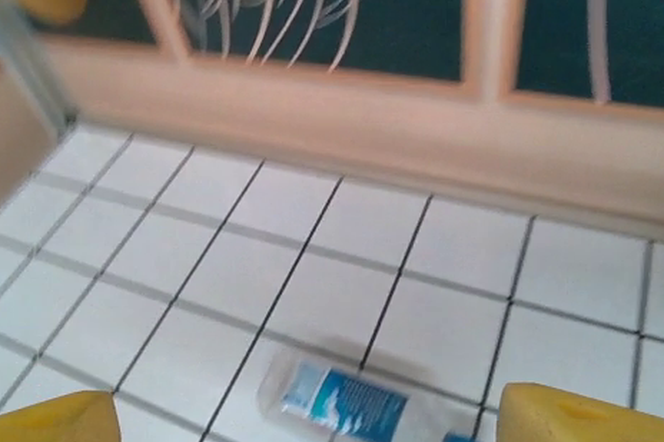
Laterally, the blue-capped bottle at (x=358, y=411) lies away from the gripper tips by 4 centimetres to the right.
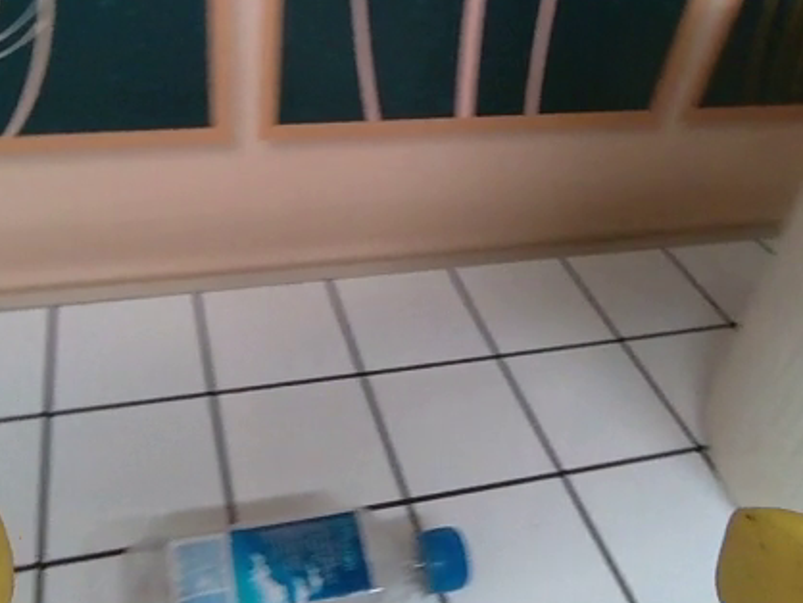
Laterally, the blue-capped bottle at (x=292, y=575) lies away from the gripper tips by 3 centimetres to the left.
